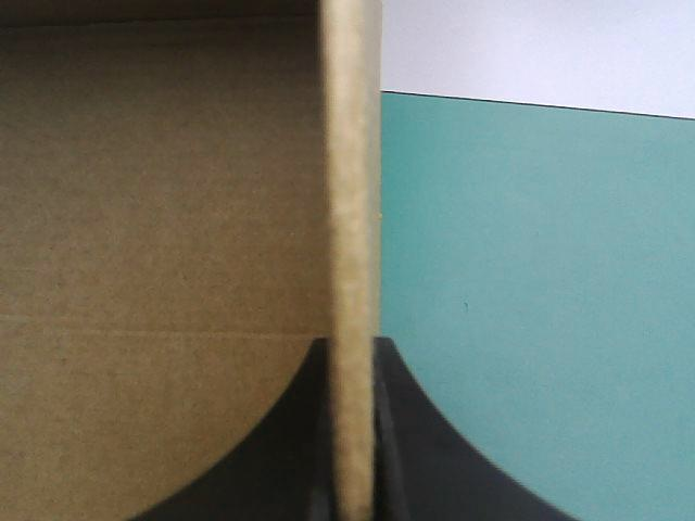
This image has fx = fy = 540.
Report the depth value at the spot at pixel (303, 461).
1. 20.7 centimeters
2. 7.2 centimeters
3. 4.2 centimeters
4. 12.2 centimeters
2. 7.2 centimeters
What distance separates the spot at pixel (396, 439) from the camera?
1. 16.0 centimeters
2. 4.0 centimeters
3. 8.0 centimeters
3. 8.0 centimeters
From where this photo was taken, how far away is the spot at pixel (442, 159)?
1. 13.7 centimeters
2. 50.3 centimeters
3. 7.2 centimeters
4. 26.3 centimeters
2. 50.3 centimeters
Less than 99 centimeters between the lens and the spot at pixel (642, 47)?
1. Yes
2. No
1. Yes
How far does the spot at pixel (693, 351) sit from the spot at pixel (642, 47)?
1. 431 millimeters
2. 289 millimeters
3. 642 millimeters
2. 289 millimeters
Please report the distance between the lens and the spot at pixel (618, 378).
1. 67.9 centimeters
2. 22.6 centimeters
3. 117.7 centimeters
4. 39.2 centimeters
4. 39.2 centimeters
